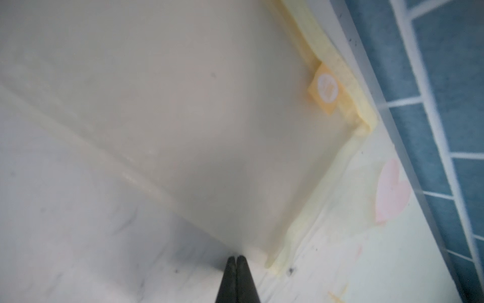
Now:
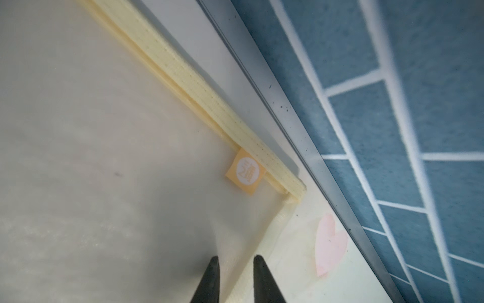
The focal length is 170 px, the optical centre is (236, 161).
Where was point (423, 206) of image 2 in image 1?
out of view
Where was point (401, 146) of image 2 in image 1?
out of view
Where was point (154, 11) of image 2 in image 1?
out of view
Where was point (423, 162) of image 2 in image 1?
out of view
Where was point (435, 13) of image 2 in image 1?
out of view
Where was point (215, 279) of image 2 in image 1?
on the gripper
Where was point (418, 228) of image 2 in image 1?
out of view
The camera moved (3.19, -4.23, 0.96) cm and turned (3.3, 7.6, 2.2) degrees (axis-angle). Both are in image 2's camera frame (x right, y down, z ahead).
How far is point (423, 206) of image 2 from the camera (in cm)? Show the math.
In image 1: out of view, so can't triangulate
Depth by eye ≈ 14.2 cm
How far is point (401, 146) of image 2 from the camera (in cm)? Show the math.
In image 1: out of view, so can't triangulate
Depth by eye ≈ 11.9 cm
